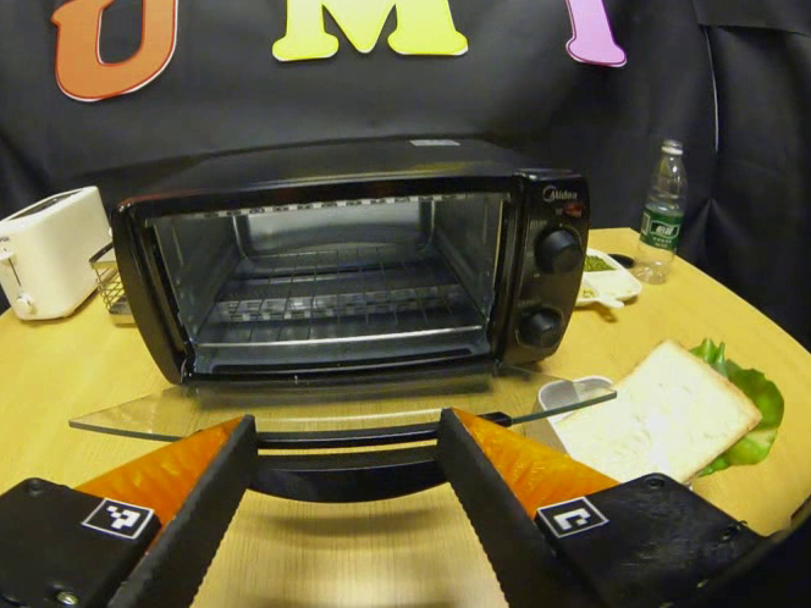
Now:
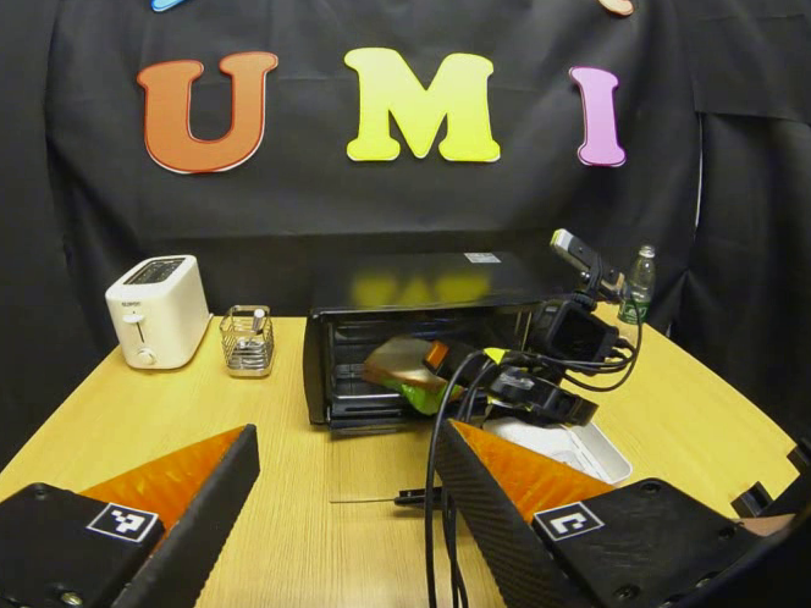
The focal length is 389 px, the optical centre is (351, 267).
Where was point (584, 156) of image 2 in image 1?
[575, 52]
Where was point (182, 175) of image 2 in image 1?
[92, 103]
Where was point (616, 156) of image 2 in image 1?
[614, 56]
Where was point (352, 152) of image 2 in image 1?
[279, 51]
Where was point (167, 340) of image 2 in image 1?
[45, 281]
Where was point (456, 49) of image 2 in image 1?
out of view
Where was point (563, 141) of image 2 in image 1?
[546, 34]
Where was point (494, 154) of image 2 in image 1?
[459, 46]
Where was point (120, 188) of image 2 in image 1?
[35, 130]
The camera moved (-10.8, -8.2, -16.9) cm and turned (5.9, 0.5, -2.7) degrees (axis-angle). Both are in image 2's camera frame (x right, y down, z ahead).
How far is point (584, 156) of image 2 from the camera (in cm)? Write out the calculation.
Match in image 1: (575, 52)
Lens distortion: too large to triangulate
Depth by eye ≈ 75.4 cm
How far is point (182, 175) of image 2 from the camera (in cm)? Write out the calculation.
Match in image 1: (92, 103)
Lens distortion: too large to triangulate
Depth by eye ≈ 72.6 cm
